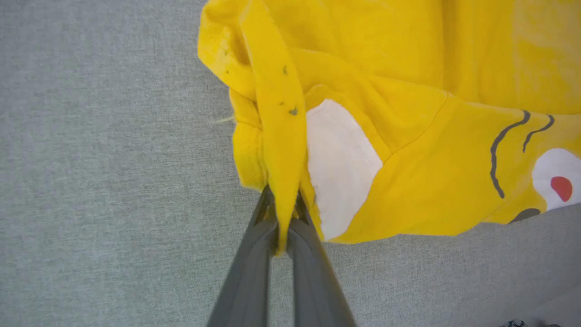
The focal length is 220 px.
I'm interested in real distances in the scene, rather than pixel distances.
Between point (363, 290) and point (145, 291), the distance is 4.9 inches.
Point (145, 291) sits 4.5 inches from the camera.
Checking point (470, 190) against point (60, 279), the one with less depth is point (60, 279).
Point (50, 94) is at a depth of 4.5 inches.
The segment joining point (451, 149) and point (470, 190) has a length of 1.3 inches.
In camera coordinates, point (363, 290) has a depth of 5.5 inches.
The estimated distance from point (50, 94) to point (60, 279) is 3.8 inches.
